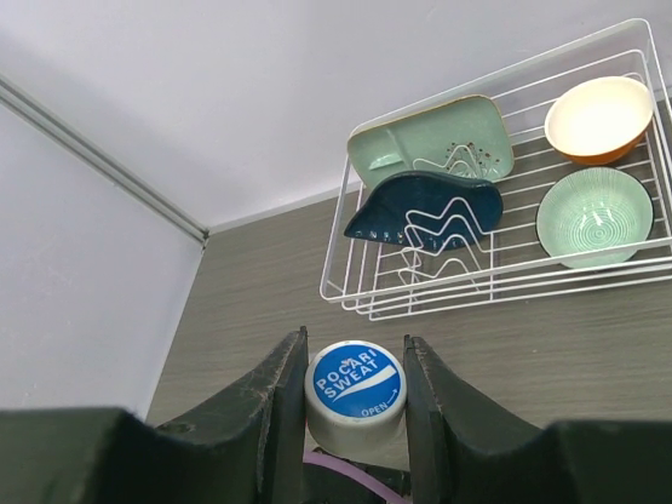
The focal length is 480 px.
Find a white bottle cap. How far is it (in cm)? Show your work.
Position in the image: (356, 381)
Opposite edges: (355, 341), (355, 453)
Size in pixels = 453 - 341 = 112 px
Physical size ~ 3.1 cm
Depth = focal length * physical size / size in pixels = 480 * 3.1 / 112 = 13.3 cm
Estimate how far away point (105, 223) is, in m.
0.902
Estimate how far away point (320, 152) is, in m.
0.819
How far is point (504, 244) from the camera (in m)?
0.608
